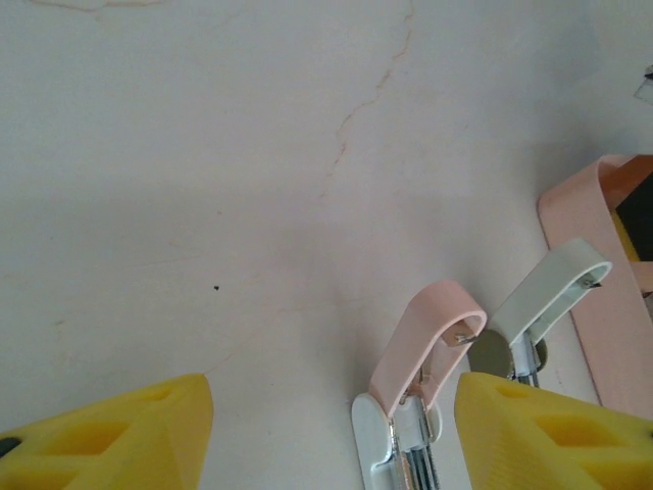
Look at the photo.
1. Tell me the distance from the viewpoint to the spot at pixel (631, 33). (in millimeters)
~405mm
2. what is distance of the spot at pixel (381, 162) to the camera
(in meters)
~0.21m
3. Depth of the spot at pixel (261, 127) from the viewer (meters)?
~0.19m
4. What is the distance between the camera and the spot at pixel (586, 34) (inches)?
~14in
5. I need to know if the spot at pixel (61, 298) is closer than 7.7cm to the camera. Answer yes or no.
No
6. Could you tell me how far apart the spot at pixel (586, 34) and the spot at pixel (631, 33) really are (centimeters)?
~9cm
